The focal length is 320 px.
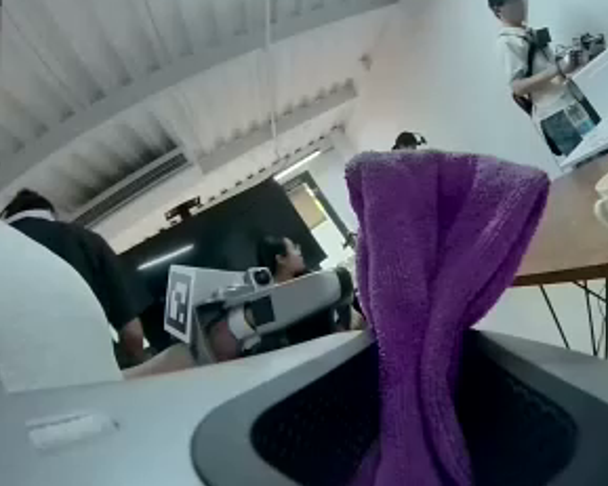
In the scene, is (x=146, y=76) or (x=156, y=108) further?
(x=156, y=108)

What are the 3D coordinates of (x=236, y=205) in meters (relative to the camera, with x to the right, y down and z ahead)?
(-0.485, -0.260, 2.376)

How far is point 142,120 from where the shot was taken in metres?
3.060

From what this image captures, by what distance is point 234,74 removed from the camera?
3.053 m

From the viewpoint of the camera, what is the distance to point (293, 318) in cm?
26.0

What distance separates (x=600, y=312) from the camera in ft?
3.567

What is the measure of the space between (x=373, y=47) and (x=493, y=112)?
203.7cm

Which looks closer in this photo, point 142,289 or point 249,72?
point 142,289

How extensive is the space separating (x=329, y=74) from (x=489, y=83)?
7.488ft

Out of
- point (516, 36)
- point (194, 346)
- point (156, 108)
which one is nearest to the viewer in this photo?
point (194, 346)

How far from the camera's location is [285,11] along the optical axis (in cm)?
252.1

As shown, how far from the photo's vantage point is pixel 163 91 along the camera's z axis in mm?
2518

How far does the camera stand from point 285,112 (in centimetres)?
433.6

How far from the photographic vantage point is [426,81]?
2996mm

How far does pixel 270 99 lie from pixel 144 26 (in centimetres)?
199.0

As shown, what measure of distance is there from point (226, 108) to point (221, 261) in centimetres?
208.3

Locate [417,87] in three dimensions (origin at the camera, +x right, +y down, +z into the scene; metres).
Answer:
(1.212, -1.779, 3.179)

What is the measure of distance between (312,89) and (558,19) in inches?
126.31

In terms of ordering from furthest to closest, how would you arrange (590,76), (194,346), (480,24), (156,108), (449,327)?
(156,108) → (480,24) → (590,76) → (194,346) → (449,327)

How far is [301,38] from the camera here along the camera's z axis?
2.941 m

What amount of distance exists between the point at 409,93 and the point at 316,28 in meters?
1.398

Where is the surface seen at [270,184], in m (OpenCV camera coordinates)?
(-0.260, -0.430, 2.438)

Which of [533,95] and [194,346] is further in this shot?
[533,95]
